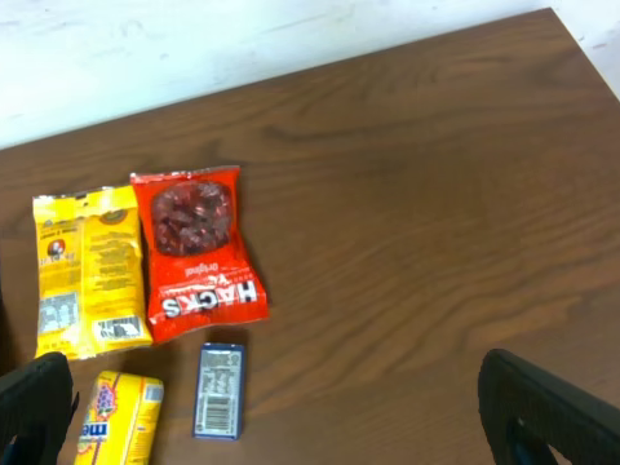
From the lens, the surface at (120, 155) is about 45.5 centimeters away.
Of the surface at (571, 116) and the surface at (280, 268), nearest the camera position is the surface at (280, 268).
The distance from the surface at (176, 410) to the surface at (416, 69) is 45.3 centimeters.
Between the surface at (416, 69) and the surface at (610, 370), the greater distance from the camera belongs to the surface at (416, 69).
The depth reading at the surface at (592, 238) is 43.9 centimeters.
